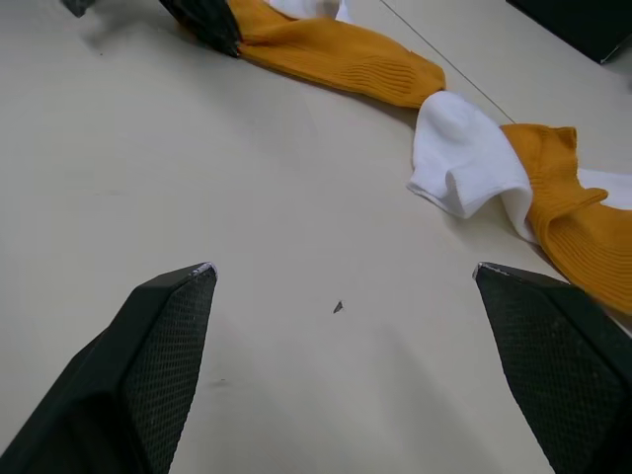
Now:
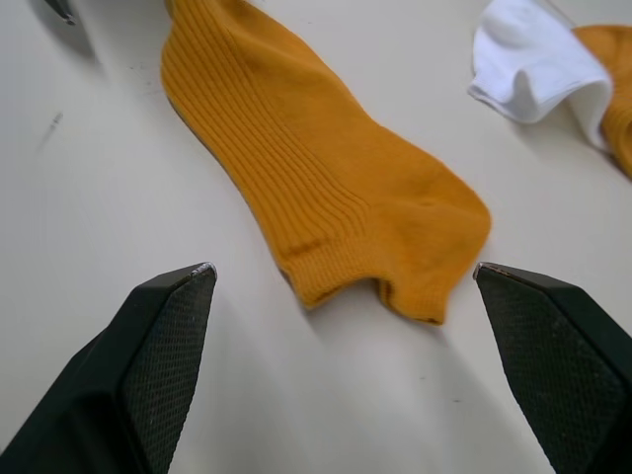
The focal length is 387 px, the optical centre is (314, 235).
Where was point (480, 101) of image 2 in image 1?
[419, 195]
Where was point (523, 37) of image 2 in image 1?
[458, 135]
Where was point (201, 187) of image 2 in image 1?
hidden
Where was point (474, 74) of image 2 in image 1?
[413, 169]
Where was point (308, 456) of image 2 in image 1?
out of view
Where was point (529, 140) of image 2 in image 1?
[463, 234]
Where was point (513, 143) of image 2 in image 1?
[446, 237]
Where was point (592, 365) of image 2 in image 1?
on the gripper
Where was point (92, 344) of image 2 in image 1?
on the gripper
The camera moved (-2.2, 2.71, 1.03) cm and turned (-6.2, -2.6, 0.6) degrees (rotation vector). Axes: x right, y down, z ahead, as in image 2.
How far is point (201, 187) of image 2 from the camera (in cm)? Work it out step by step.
Match in image 1: hidden, so can't triangulate
Depth ≈ 15.0 cm
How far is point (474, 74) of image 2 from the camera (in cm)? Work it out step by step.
Match in image 1: (413, 169)
Lens distortion: small
Corrected for the turn = (413, 169) rotated by (6.2, 2.6, -0.6) degrees = (434, 123)
Disparity in y = 123 − 74 = 49 px
Pixels from centre = 123 − 235 = -112 px
Depth = (focal length × move down − pixels from centre × move ahead) / disparity = (387 × 2.71 − (-112) × 1.03) / 49 = (1048.77 − (-115.36)) / 49 = 1164.13 / 49 = 23.8 cm
